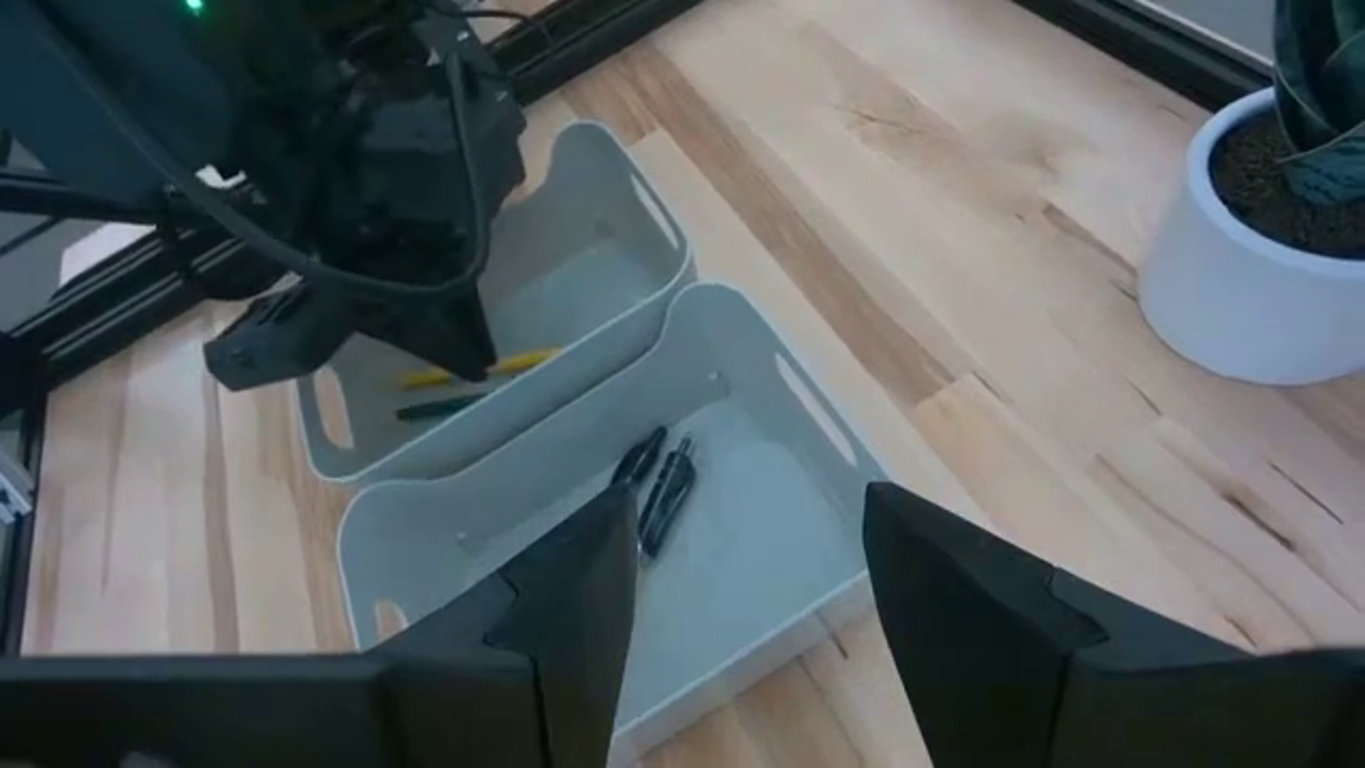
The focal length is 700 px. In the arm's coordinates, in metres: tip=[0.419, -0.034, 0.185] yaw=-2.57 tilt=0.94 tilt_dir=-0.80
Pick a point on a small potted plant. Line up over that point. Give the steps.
Small potted plant: at (1253, 269)
Spot straight below the gripper: (844, 692)
Offset right in the image ≈ 0.164 m
Offset up in the image ≈ 0.124 m
Image right, in the arm's axes = (cos(yaw), sin(yaw)) = (cos(-2.57), sin(-2.57)) = (-0.841, -0.541)
Image up, in the arm's axes = (-sin(yaw), cos(yaw)) = (0.541, -0.841)
Move = offset right × image right + offset up × image up = 0.164 × (-0.841, -0.541) + 0.124 × (0.541, -0.841) = (-0.071, -0.193) m
New position = tip + move = (0.419, -0.034) + (-0.071, -0.193) = (0.348, -0.227) m
Distance to move = √((-0.071)² + (-0.193)²) = 0.206 m
Lined up already (within 0.02 m)? 0.206 ≥ 0.02, so no
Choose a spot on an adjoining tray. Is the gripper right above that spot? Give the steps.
Adjoining tray: at (756, 579)
Spot straight below the gripper: (844, 692)
Offset right in the image ≈ -0.033 m
Offset up in the image ≈ 0.046 m
Image right, in the arm's axes = (cos(yaw), sin(yaw)) = (cos(-2.57), sin(-2.57)) = (-0.841, -0.541)
Image up, in the arm's axes = (-sin(yaw), cos(yaw)) = (0.541, -0.841)
Move = offset right × image right + offset up × image up = -0.033 × (-0.841, -0.541) + 0.046 × (0.541, -0.841) = (0.053, -0.021) m
New position = tip + move = (0.419, -0.034) + (0.053, -0.021) = (0.472, -0.055) m
Distance to move = √(0.053² + (-0.021)²) = 0.057 m
Lined up (within 0.02 m)? 0.057 ≥ 0.02, so no
